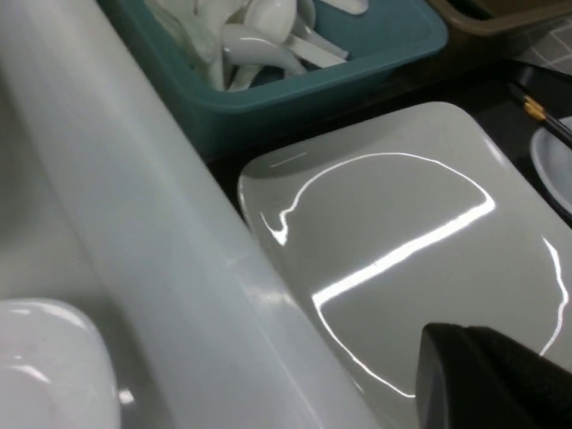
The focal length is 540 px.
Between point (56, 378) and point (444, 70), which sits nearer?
point (56, 378)

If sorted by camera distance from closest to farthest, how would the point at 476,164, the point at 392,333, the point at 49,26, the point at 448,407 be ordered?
1. the point at 448,407
2. the point at 49,26
3. the point at 392,333
4. the point at 476,164

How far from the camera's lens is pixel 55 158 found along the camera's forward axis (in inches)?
12.69

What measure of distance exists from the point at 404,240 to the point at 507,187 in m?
0.112

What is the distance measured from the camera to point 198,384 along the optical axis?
10.05 inches

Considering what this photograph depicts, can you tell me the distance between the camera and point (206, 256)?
20.6cm

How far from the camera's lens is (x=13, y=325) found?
0.279 metres

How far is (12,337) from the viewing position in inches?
11.03

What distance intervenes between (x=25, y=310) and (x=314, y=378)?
172 millimetres

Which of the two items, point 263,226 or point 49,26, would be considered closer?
point 49,26

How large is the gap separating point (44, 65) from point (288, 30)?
23.8 cm

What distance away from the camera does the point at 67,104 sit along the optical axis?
0.267m

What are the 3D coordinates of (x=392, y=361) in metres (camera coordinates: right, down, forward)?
(0.069, 0.095, 0.351)

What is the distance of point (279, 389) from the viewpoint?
191mm

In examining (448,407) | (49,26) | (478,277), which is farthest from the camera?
(478,277)

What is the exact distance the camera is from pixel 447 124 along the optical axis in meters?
0.470

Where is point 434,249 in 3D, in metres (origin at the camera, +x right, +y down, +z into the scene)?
(0.111, 0.027, 0.410)

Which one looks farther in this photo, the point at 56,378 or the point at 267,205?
the point at 267,205

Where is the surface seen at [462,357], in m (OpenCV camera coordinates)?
(0.032, 0.026, 0.101)

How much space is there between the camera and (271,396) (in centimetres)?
19.6

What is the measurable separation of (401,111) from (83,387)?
0.328 metres

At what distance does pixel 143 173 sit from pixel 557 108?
458 millimetres

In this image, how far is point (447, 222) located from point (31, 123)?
308mm
